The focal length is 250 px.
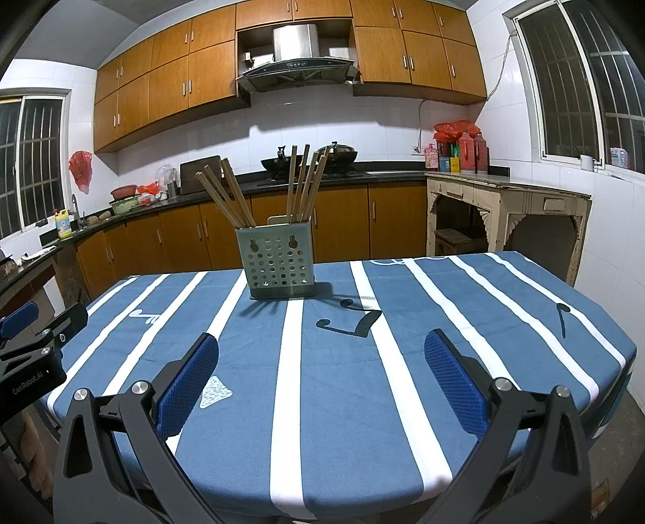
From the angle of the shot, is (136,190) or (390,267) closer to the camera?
(390,267)

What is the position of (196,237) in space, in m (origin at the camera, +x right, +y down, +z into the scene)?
(-0.887, -0.174, 1.602)

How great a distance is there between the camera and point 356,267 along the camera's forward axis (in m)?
0.571

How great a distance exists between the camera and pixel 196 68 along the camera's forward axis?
1300mm

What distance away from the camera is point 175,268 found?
169.3cm

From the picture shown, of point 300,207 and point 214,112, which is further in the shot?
point 214,112

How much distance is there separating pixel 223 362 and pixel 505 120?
2.211 m

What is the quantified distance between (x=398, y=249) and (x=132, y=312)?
158.2 centimetres

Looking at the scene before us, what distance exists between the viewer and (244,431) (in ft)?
0.668

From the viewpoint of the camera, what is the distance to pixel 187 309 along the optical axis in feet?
1.436

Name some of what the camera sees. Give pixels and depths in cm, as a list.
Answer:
- worn cream side table (508, 209): 75.5 cm

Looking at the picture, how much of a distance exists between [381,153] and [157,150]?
2117 millimetres

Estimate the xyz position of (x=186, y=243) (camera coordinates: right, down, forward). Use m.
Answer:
(-0.982, -0.131, 1.616)

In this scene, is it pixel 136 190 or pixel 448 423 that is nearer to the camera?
pixel 448 423

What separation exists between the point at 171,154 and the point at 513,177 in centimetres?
293.5

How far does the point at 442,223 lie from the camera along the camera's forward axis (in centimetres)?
152.8

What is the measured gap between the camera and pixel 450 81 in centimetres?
136.9

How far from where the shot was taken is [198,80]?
134.5 centimetres
